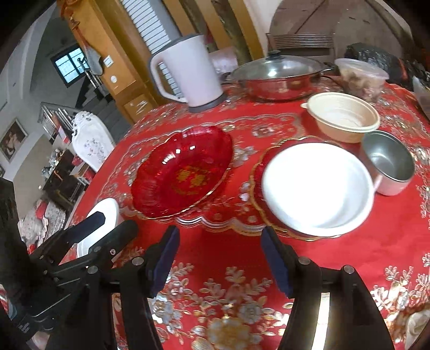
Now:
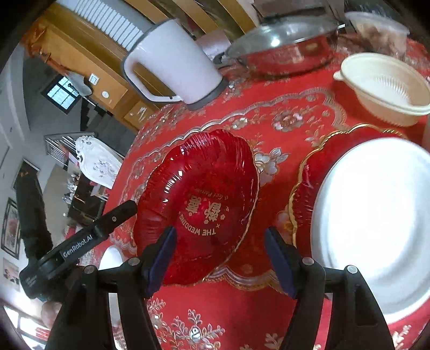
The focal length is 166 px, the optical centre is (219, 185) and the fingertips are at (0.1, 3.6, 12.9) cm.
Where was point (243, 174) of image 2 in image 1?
[224, 158]
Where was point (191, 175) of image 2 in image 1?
[185, 155]
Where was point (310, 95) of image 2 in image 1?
[284, 117]
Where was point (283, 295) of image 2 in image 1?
[242, 235]
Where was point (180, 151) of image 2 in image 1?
[181, 136]
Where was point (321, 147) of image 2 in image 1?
[278, 145]
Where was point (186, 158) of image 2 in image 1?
[184, 142]
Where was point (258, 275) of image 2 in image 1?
[225, 221]
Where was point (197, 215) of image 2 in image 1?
[185, 182]
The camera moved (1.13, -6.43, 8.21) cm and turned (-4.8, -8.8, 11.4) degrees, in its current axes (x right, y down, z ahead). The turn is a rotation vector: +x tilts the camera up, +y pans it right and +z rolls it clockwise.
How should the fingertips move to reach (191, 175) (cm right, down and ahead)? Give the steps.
Match in image 1: (185, 155)
Lens distortion: small
With the camera's turn undone = (185, 155) rotated by (4.8, 8.8, -11.4) degrees = (204, 146)
Shift in y = 146 - 175 = -29 px
Pixels from centre = 146 - 185 = -39 px
Depth = (focal length * move down - pixels from centre * move ahead) / shift = (166 * (-6.43) - (-39) * 8.21) / (-29) = (-1067.38 - (-320.19)) / (-29) = -747.19 / (-29) = 25.8 cm
Right of the camera = (x - centre x) * depth / focal length = (191 - 219) * 25.8 / 166 = -4.4 cm
Down from the camera = (y - centre y) * depth / focal length = (175 - 185) * 25.8 / 166 = -1.6 cm
Offset = (right, down, depth) - fingertips = (-4.4, -1.6, 25.8) - (0.1, 3.6, 12.9) = (-4.5, -5.2, 12.9) cm
Between the fingers? no
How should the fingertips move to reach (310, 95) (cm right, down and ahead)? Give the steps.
Match in image 1: (284, 117)
Lens distortion: too large to triangulate
Estimated depth ~ 20.3 cm
Right of the camera ~ 14.2 cm
Down from the camera ~ -14.0 cm
Offset = (right, down, depth) - fingertips = (14.2, -14.0, 20.3) - (0.1, 3.6, 12.9) = (14.1, -17.6, 7.4) cm
Between the fingers? no
